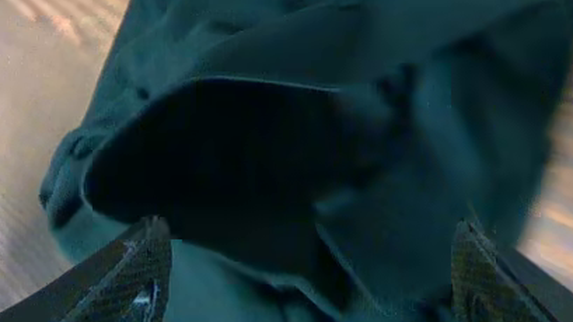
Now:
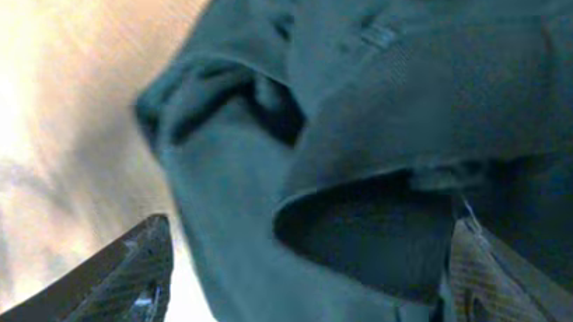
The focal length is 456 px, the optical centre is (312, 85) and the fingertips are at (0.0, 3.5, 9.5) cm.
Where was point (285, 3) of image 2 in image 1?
[150, 67]
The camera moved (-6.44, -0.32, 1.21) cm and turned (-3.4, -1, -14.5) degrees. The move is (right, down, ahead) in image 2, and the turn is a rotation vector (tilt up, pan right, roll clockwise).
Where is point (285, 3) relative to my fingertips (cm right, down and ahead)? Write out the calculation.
In image 1: (150, 67)
Lens distortion: small
Without the rotation = (150, 67) rotated by (3.4, 1, 14.5) degrees = (171, 1)
Shift in x = 171 - 285 = -114 px
Pixels from centre = 171 - 312 = -141 px
Depth = (focal length * move right - pixels from centre * move ahead) / shift = (456 * (-6.44) - (-141) * 1.21) / (-114) = (-2936.64 - (-170.61)) / (-114) = -2766.03 / (-114) = 24.3 cm
Right of the camera = (x - centre x) * depth / focal length = (285 - 312) * 24.3 / 456 = -1.4 cm
Down from the camera = (y - centre y) * depth / focal length = (3 - 85) * 24.3 / 456 = -4.4 cm
From the fingertips = (right, down, depth) - fingertips = (-1.4, -4.4, 24.3) - (0.0, 3.5, 9.5) = (-1.4, -7.9, 14.8) cm
If I closed now, would that point be between the fingertips? no
